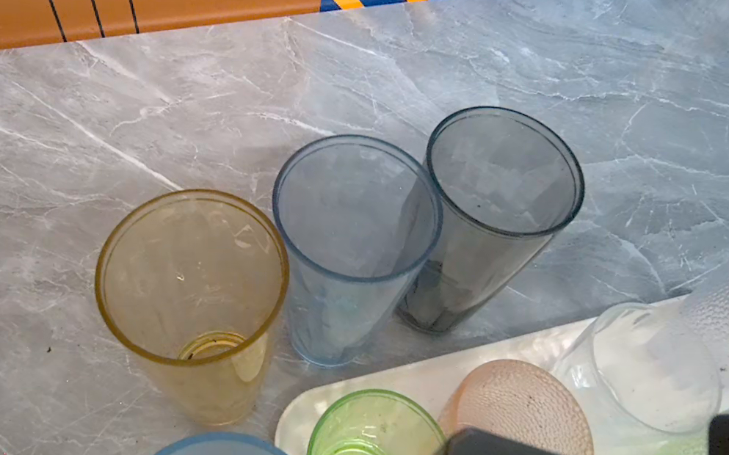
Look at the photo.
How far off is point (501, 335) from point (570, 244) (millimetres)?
110 millimetres.

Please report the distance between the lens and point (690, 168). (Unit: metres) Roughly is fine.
0.52 metres.

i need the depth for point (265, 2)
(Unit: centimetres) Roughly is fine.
56 centimetres.

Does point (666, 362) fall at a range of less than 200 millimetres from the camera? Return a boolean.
False

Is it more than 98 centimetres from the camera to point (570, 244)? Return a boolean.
False

